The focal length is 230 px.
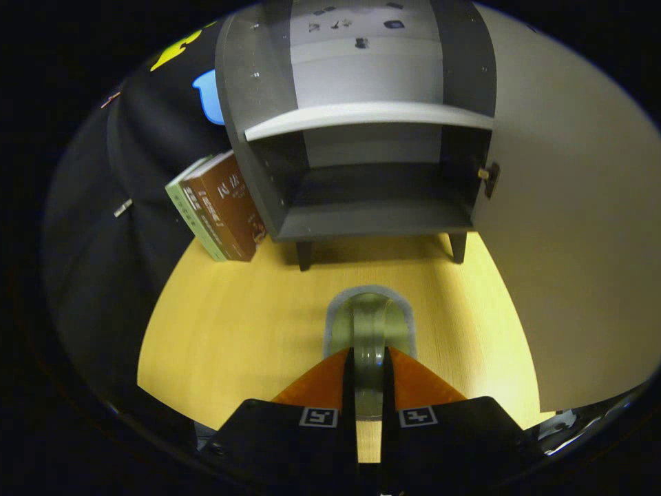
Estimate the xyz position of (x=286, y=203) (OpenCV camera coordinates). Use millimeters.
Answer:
(-82, -92, 399)

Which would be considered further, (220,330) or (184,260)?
(184,260)

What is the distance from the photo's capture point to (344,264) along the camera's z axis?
1.428 ft

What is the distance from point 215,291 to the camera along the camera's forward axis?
44.8cm

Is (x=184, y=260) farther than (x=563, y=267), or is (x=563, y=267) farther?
(x=184, y=260)

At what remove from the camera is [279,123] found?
23.3 centimetres

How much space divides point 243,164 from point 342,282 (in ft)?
0.911

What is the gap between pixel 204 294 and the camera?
44.8 centimetres

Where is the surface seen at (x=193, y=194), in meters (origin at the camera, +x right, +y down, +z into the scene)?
(-0.262, -0.114, 0.358)

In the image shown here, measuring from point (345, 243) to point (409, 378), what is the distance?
399 millimetres

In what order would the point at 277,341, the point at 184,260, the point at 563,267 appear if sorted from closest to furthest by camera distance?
the point at 563,267 → the point at 277,341 → the point at 184,260

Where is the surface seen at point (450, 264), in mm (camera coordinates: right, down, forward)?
(225, 36, 382)

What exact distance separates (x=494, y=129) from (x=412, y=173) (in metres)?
0.273

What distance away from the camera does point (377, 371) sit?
0.387ft

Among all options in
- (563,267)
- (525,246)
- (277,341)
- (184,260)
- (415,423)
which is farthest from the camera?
(184,260)

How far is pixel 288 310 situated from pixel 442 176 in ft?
1.459

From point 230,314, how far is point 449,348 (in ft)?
1.282

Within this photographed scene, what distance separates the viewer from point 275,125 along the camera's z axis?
232mm

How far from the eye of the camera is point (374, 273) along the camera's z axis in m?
0.405

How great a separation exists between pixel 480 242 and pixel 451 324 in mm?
237

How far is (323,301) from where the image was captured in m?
0.380

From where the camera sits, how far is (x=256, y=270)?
472 mm

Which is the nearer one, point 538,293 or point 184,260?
point 538,293
